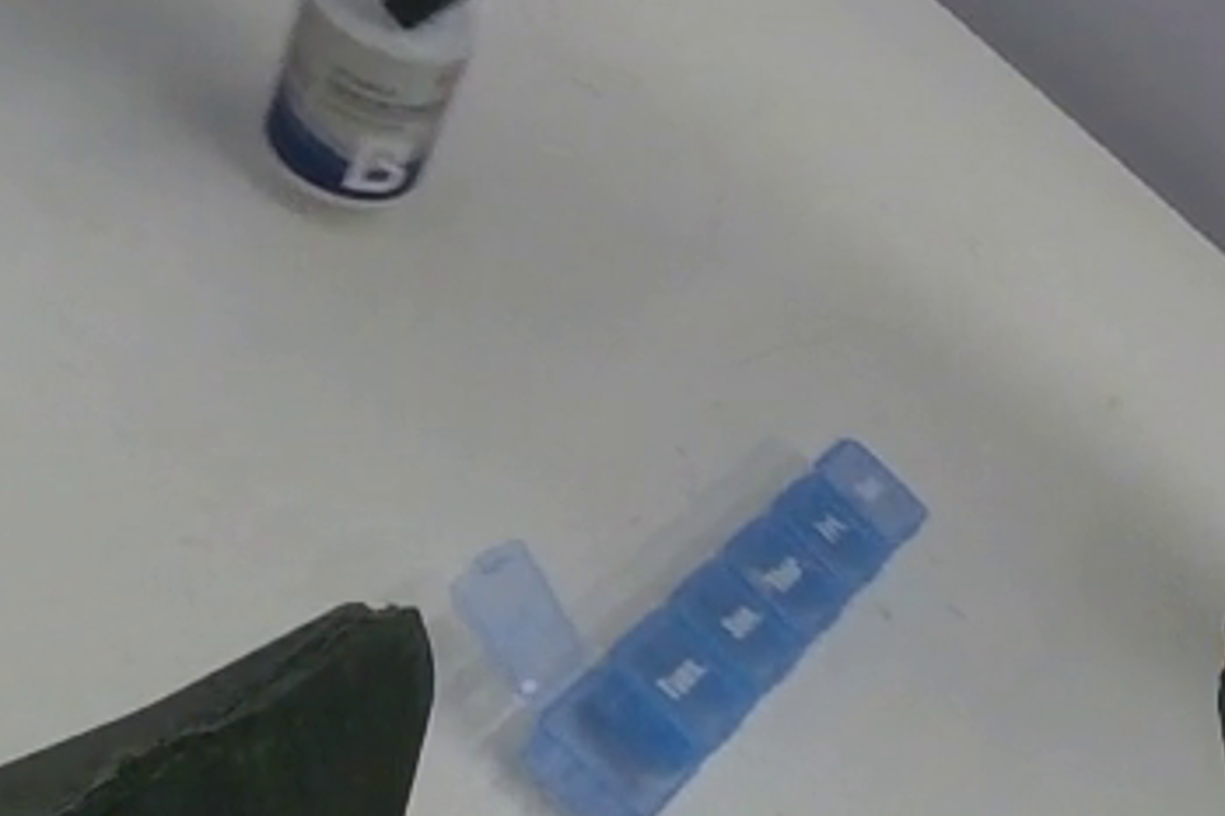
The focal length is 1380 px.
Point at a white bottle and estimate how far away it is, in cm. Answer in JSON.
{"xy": [365, 89], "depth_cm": 41.9}
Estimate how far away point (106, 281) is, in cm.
38.6
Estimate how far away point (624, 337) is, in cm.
47.8
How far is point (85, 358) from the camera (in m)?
0.367
